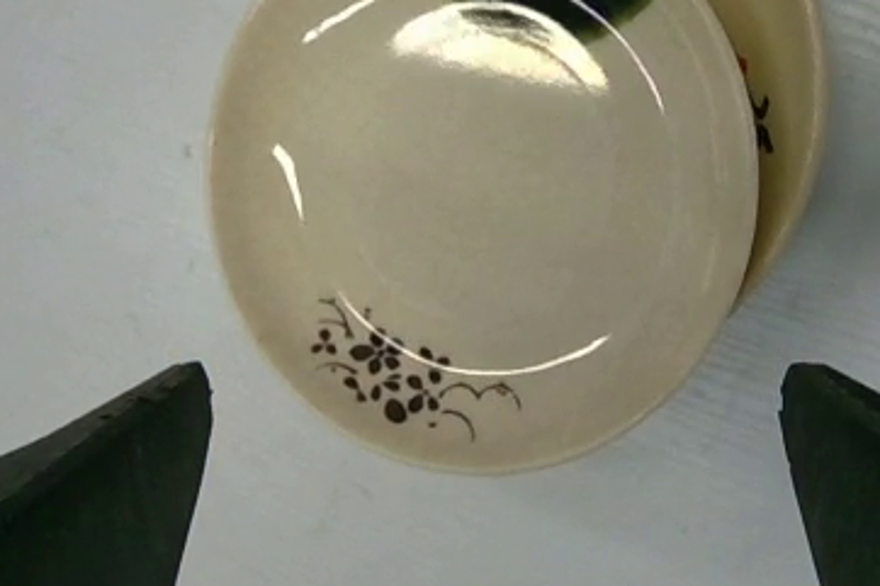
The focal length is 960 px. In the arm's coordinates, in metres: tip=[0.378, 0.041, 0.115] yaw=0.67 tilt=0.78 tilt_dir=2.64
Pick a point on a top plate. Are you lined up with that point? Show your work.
Top plate: at (480, 198)
Spot straight below the gripper: (634, 280)
Gap right in the image: about -0.043 m
Gap up in the image: about 0.019 m
Image right, in the arm's axes = (cos(yaw), sin(yaw)) = (cos(0.67), sin(0.67)) = (0.784, 0.621)
Image up, in the arm's axes = (-sin(yaw), cos(yaw)) = (-0.621, 0.784)
Move = gap right * image right + gap up * image up = -0.043 * (0.784, 0.621) + 0.019 * (-0.621, 0.784) = (-0.046, -0.012) m
Goal = tip + move = (0.378, 0.041) + (-0.046, -0.012) = (0.332, 0.029) m
Length of the move = sqrt((-0.046)^2 + (-0.012)^2) = 0.048 m
Lined up (within 0.02 m)? 0.048 >= 0.02, so no
